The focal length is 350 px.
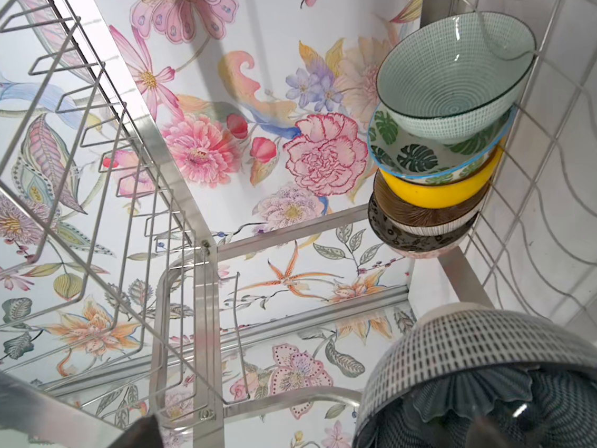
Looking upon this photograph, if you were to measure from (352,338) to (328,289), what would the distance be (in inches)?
5.43

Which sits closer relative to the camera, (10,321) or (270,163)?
(270,163)

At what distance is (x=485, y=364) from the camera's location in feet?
0.361

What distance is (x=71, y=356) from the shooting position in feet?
2.613

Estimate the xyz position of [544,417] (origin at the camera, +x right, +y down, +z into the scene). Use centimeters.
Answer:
(11.7, 8.6, 16.0)

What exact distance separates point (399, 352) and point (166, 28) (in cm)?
39.2

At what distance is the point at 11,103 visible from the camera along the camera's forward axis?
1.352ft

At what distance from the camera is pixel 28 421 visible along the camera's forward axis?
5.69 inches

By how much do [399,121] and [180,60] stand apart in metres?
0.271

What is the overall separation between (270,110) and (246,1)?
122 millimetres

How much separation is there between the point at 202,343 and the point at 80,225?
0.314 m

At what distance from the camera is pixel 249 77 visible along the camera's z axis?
441mm

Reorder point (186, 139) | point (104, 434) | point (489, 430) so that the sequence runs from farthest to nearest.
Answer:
point (186, 139) → point (104, 434) → point (489, 430)

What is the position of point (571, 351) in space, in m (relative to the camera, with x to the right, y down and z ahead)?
(0.090, 0.039, 0.112)

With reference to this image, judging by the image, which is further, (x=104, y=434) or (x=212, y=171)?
(x=212, y=171)

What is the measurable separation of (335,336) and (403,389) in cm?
77.3

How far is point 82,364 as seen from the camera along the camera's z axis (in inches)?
32.60

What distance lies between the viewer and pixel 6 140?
440 millimetres

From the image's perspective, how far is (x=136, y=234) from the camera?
58.6 cm

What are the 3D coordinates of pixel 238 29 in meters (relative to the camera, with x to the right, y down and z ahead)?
(-0.066, -0.200, 0.404)

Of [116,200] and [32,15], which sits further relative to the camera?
[116,200]

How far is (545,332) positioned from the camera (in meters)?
0.119

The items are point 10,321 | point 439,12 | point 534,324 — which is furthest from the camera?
point 10,321
